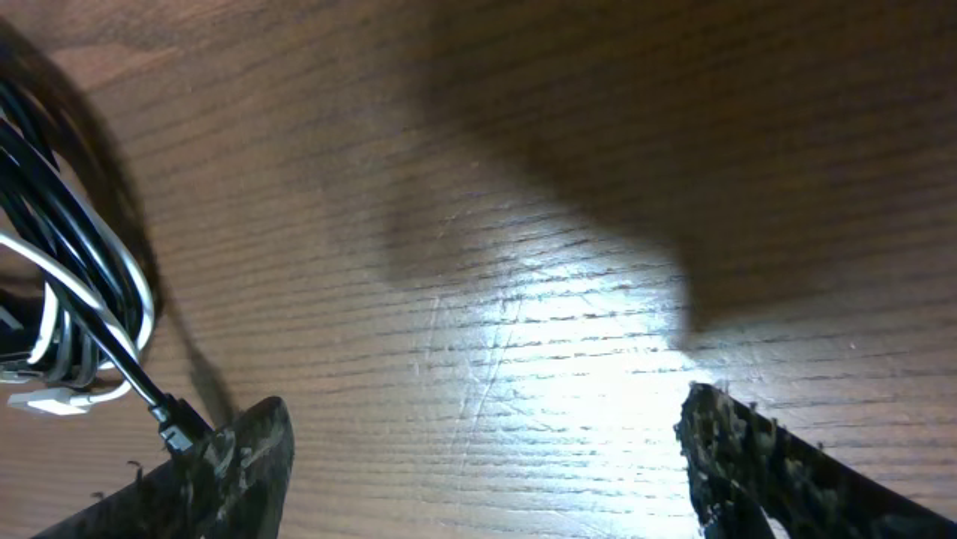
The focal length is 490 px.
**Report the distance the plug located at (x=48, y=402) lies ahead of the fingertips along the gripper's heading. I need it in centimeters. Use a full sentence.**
Depth-wise, along the approach, the plug located at (x=48, y=402) lies in front of the fingers by 6.4 cm.

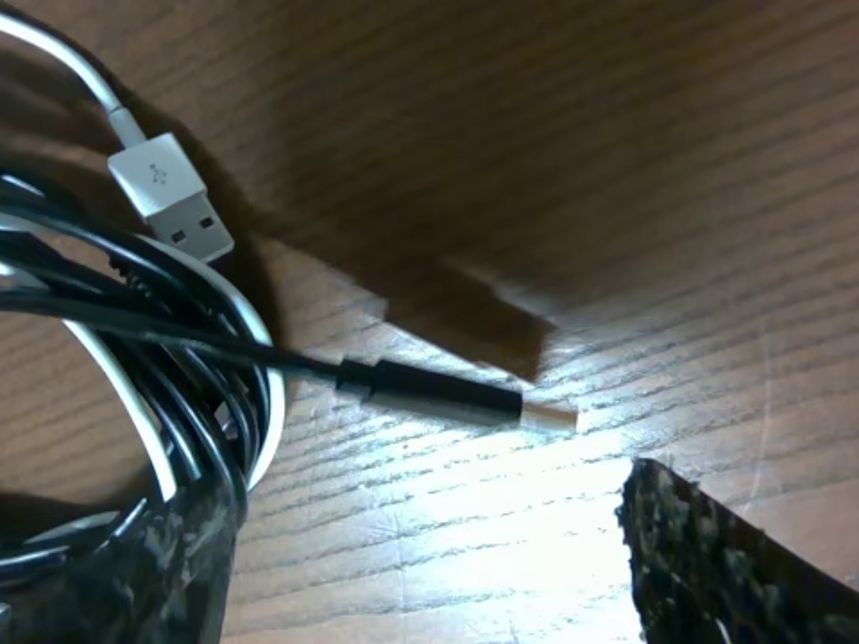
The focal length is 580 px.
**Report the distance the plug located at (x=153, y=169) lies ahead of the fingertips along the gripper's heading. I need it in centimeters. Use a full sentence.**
Depth-wise, along the approach, the plug located at (x=153, y=169) lies in front of the fingers by 4.3 cm.

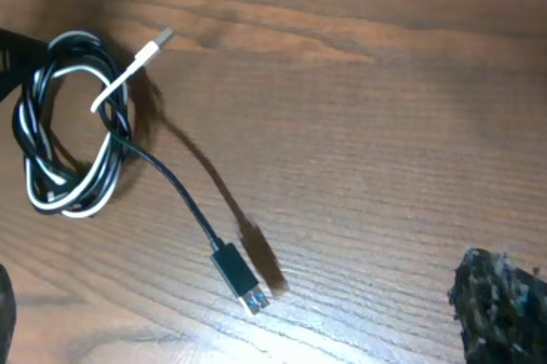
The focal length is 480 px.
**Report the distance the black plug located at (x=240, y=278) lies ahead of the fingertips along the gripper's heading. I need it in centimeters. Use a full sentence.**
Depth-wise, along the approach, the black plug located at (x=240, y=278) lies in front of the fingers by 13.7 cm.

